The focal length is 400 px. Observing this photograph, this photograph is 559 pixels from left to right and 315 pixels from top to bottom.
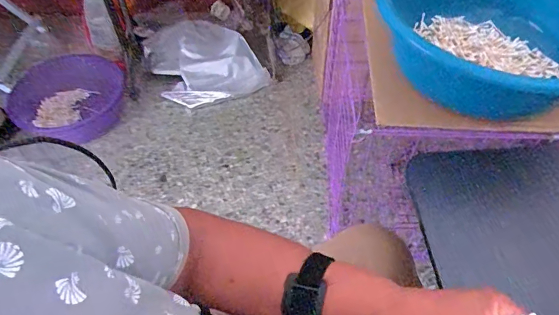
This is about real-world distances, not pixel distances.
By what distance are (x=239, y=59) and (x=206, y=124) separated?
0.257 metres

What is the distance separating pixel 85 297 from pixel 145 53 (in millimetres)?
1343

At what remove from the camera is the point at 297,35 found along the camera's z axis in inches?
56.62

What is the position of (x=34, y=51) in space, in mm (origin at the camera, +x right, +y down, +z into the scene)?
(-959, -413, 1558)

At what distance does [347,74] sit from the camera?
1.228 metres

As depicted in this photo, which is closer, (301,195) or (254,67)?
(301,195)

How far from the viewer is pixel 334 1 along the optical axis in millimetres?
1012

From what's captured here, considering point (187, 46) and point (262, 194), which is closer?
point (262, 194)

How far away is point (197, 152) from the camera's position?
4.120 feet

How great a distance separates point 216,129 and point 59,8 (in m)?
0.771

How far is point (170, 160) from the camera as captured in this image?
4.084 feet

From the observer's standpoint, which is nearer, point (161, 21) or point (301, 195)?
point (301, 195)

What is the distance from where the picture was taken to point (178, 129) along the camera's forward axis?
1.285m

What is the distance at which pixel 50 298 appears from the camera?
0.202m

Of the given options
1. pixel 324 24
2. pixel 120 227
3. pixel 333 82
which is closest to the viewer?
pixel 120 227

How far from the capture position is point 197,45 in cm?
138.8

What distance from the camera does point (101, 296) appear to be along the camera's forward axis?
0.734 feet

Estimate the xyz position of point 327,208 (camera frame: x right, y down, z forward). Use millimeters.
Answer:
(138, 145, 1138)

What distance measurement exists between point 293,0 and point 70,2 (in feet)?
2.658

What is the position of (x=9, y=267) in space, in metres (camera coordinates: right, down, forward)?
(-0.131, 0.053, 0.194)

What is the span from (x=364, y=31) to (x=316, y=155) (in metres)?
0.389

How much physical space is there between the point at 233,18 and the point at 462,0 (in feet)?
3.029

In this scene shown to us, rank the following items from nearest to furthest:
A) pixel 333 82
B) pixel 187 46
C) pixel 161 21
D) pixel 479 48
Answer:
pixel 479 48
pixel 333 82
pixel 187 46
pixel 161 21
